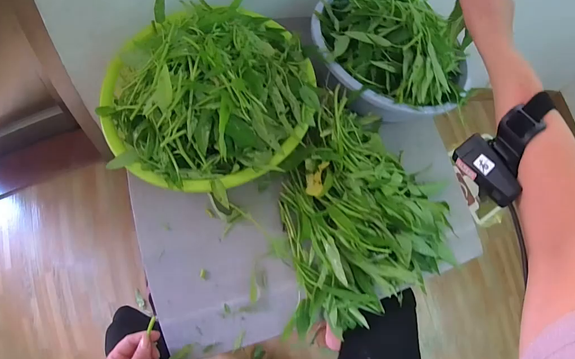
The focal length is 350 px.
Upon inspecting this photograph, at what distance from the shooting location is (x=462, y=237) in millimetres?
566

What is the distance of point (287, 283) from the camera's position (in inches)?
19.74

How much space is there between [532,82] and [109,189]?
105.9 centimetres

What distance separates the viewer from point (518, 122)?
0.835 ft

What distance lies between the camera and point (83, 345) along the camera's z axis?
0.734 meters

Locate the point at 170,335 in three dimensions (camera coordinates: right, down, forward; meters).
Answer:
(-0.177, 0.214, 0.438)

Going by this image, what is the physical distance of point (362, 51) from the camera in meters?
0.496

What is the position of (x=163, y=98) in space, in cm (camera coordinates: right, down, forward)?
(-14.4, -9.3, 36.9)

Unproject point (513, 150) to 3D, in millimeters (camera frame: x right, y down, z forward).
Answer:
(198, -30, 261)

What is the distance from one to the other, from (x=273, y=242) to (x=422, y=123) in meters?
0.374

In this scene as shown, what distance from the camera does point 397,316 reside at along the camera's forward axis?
19.75 inches

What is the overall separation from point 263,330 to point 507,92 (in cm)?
43.0

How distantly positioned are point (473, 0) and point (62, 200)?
1.067 m

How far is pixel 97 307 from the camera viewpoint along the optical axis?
0.807m

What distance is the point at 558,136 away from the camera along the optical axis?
8.91 inches

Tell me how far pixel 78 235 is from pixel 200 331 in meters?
0.628

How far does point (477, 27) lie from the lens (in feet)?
0.971
